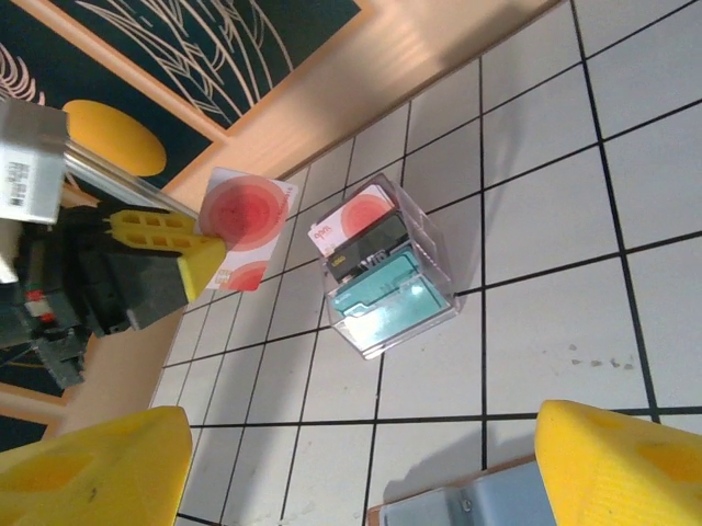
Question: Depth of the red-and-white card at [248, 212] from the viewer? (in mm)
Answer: 261 mm

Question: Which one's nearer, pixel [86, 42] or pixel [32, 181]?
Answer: Pixel [32, 181]

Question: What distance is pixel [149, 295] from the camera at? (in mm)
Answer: 237 mm

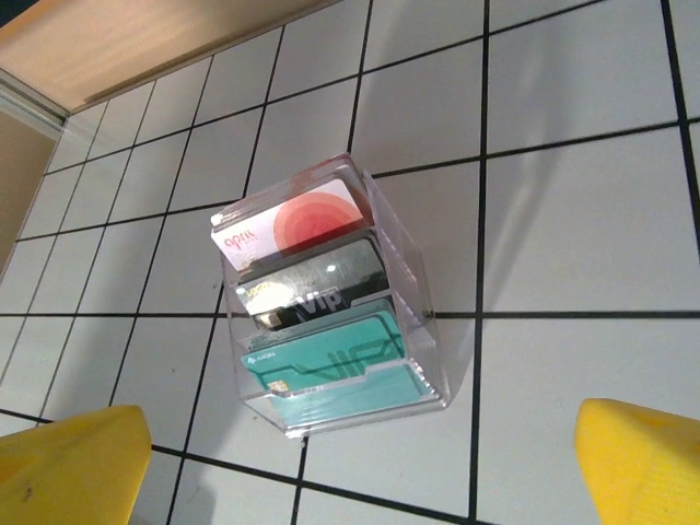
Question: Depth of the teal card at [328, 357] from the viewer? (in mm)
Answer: 222 mm

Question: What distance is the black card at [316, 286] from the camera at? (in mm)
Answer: 230 mm

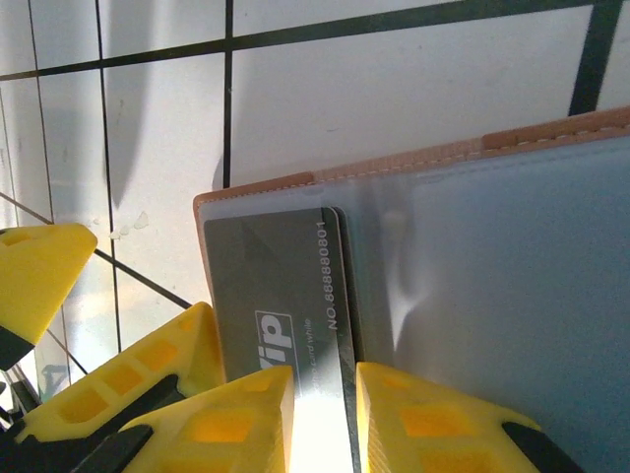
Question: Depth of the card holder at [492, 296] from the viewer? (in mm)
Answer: 77 mm

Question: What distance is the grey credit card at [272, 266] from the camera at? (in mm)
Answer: 106 mm

